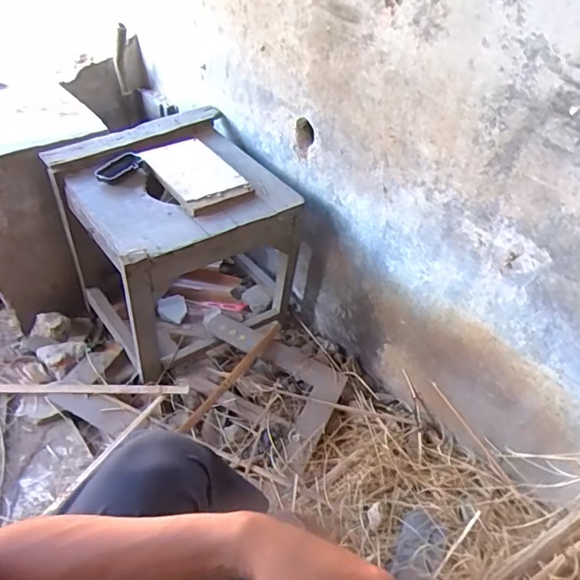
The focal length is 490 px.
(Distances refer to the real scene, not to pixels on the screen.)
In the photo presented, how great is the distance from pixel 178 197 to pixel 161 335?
0.44 metres

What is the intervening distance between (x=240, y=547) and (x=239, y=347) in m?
0.90

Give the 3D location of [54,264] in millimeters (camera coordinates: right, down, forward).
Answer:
(-598, -65, 1231)

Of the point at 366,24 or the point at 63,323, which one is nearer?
the point at 366,24

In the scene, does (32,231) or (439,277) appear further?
(32,231)

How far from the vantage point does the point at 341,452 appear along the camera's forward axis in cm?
109.0

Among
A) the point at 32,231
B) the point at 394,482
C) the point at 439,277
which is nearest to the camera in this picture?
the point at 439,277

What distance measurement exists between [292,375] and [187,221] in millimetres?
460

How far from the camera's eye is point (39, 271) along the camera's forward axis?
1231mm

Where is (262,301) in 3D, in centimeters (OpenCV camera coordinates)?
(-7.8, 3.3, 138.1)

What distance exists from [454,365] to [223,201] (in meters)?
0.59

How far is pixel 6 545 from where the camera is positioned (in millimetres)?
396

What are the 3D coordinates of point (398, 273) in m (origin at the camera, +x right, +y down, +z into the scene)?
(0.228, -0.034, 1.015)

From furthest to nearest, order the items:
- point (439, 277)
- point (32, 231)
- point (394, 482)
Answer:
point (32, 231)
point (394, 482)
point (439, 277)

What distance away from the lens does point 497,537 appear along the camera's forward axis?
892 mm

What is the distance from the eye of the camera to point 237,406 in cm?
114.0

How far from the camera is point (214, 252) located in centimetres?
98.4

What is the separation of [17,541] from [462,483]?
2.854 feet

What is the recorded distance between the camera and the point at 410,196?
0.91 metres

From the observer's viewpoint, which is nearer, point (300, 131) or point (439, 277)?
point (439, 277)

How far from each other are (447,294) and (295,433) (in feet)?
1.48

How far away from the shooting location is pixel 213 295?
141.9cm

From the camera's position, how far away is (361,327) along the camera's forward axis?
1198 millimetres
